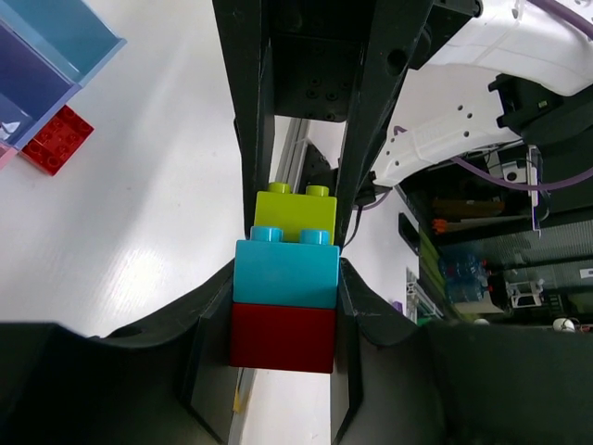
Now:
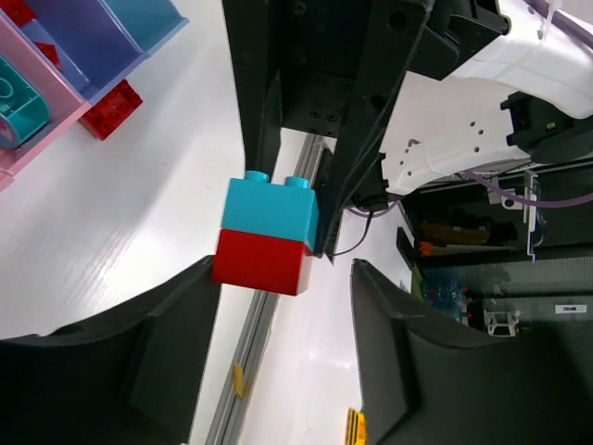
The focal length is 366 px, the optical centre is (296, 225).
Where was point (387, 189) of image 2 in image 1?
[374, 181]
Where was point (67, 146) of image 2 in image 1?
[14, 186]
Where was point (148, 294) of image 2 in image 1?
on the gripper
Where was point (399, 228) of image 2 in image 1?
[401, 214]
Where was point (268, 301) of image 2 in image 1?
hidden
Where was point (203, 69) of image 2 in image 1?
[161, 85]
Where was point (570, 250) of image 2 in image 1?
[591, 211]
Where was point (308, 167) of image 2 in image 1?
[290, 167]
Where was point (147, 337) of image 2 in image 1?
on the gripper
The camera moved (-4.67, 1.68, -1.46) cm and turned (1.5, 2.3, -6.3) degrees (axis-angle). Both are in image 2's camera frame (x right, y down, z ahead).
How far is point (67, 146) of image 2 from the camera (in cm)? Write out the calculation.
In image 1: (14, 186)
Lens distortion: small
Corrected for the turn = (14, 186) rotated by (-1.5, -2.3, 6.3) degrees = (-3, 162)
Parallax in x = -3 - 67 = -70 px
Pixels from centre = -3 - 296 = -299 px
Depth = (focal length * move right - pixels from centre * move ahead) / parallax = (366 * (-4.67) - (-299) * (-1.46)) / (-70) = (-1709.22 - 436.54) / (-70) = -2145.76 / (-70) = 30.7 cm
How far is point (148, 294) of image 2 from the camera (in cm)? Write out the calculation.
In image 1: it moves with the camera, so can't triangulate
Estimated depth ≈ 10.2 cm
